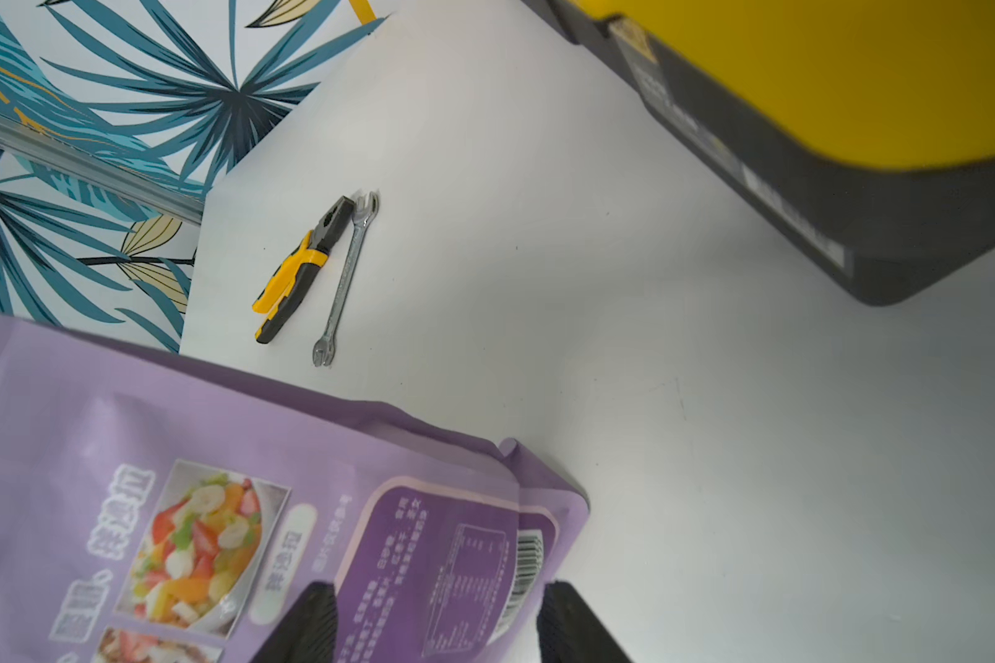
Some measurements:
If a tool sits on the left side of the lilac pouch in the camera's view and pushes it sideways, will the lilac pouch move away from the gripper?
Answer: no
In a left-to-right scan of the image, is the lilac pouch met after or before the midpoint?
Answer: before
